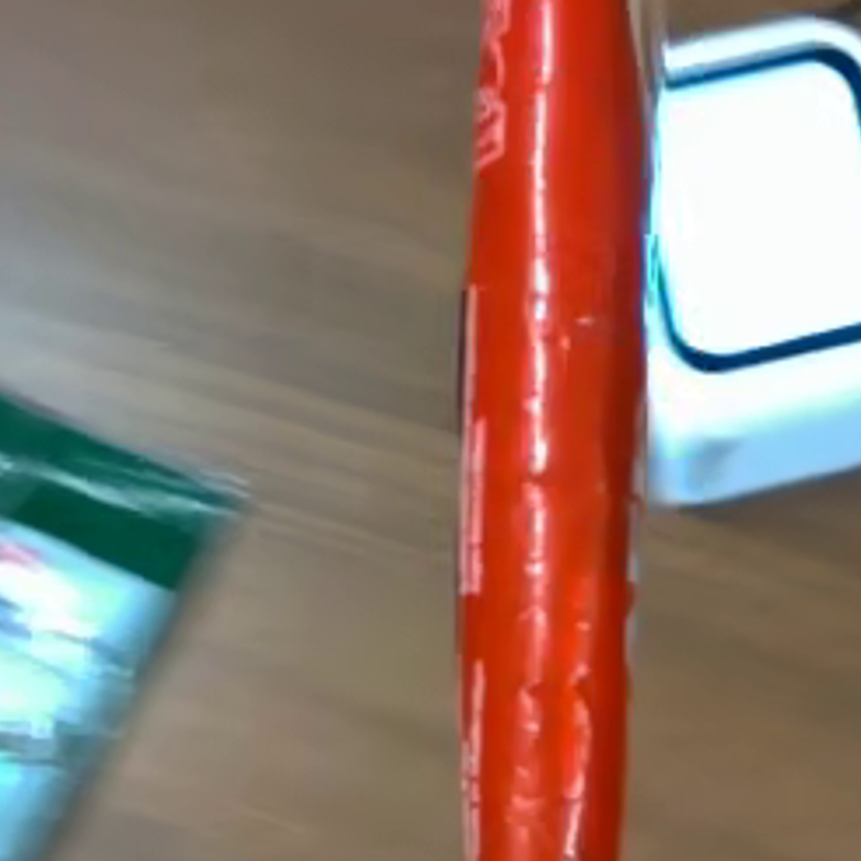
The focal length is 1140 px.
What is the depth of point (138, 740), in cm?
37.3
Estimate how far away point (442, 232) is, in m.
0.409
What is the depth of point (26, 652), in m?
0.368
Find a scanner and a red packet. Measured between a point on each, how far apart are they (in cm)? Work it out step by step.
Scanner: pixel (799, 250), depth ≈ 32.5 cm
Red packet: pixel (554, 530), depth ≈ 6.5 cm
Difference across the image ≈ 11.1 cm
Depth difference = 32.5 − 6.5 = 26.0 cm
Total distance = √(difference across the image² + depth difference²) = √(11.1² + 26.0²) = 28.3 cm
